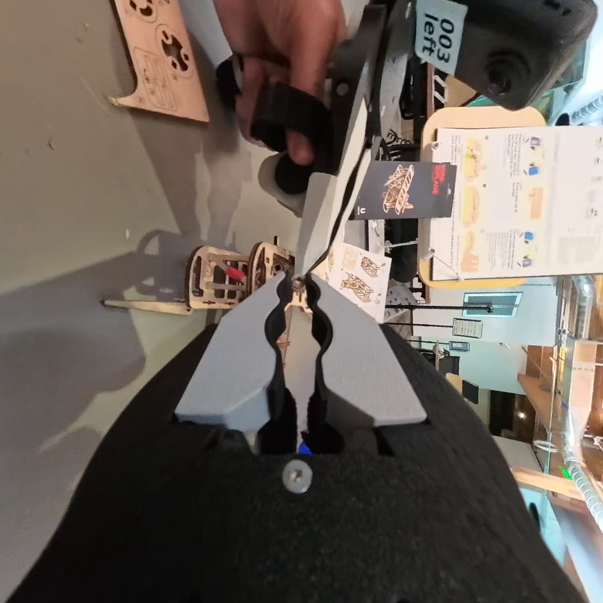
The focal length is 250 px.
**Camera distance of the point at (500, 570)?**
0.039 m

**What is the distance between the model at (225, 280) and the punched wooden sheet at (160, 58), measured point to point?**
0.135 m

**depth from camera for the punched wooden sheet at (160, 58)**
0.149 m

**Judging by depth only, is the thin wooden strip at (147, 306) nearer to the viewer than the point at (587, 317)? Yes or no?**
yes

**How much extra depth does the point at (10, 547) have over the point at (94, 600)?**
0.066 m

